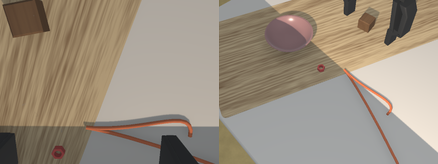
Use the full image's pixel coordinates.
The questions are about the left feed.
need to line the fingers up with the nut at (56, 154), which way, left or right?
The nut at (56, 154)? left.
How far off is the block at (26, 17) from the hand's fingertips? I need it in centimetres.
The gap is 11.6 cm.
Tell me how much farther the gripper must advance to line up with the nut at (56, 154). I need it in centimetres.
Looks like 9.8 cm.
